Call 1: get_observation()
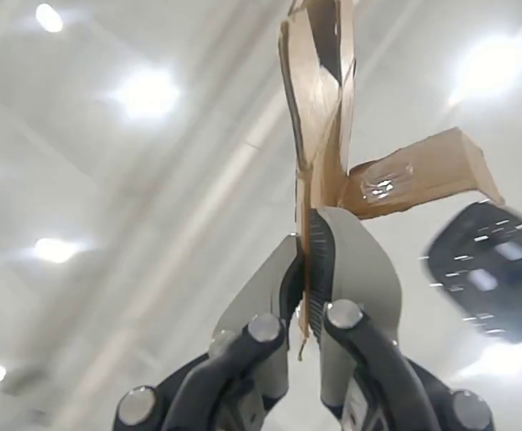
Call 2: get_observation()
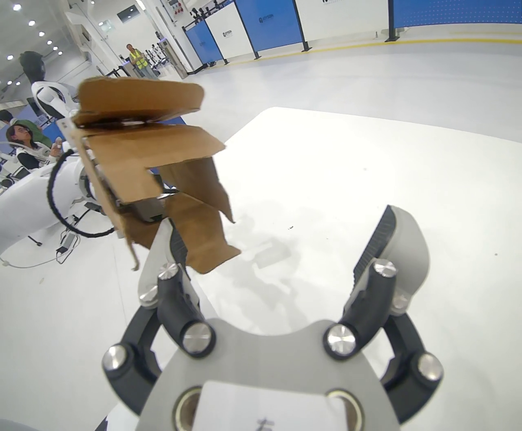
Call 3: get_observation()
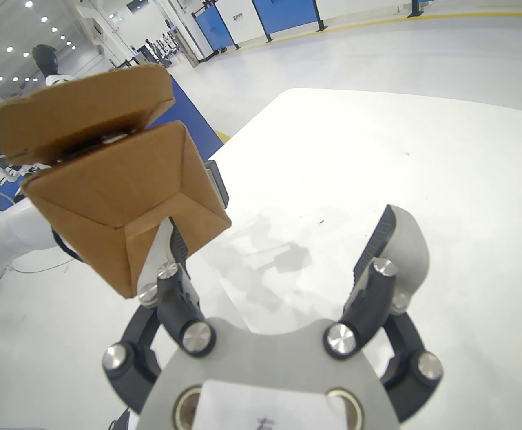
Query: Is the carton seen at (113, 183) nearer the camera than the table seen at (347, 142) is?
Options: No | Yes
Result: Yes
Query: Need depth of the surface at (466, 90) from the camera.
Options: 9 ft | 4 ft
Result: 4 ft
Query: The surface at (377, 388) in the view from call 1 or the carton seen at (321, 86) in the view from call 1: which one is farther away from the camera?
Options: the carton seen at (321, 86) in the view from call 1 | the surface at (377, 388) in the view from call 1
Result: the carton seen at (321, 86) in the view from call 1
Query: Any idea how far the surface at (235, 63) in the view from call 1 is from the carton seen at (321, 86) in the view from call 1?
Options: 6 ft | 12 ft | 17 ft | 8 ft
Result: 12 ft
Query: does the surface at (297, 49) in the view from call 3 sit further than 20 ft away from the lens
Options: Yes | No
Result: No
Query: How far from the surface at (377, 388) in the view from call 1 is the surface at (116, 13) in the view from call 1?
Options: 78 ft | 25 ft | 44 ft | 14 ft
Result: 14 ft
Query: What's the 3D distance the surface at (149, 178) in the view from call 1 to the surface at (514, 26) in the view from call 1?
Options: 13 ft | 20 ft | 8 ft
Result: 13 ft
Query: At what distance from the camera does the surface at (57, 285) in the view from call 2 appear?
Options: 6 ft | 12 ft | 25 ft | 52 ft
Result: 6 ft
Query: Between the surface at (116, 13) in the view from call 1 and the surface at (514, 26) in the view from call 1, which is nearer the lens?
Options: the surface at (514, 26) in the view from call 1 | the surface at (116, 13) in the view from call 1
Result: the surface at (514, 26) in the view from call 1
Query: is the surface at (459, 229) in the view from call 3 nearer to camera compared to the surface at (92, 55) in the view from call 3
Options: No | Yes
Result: Yes
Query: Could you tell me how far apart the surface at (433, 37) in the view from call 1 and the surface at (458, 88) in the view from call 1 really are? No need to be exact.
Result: 2 ft
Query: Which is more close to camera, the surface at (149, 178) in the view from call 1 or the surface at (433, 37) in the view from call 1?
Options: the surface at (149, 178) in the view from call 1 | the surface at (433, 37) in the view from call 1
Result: the surface at (433, 37) in the view from call 1
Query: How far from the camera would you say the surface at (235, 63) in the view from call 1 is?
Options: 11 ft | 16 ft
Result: 11 ft
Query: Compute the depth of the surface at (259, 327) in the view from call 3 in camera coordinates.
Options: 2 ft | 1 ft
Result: 1 ft
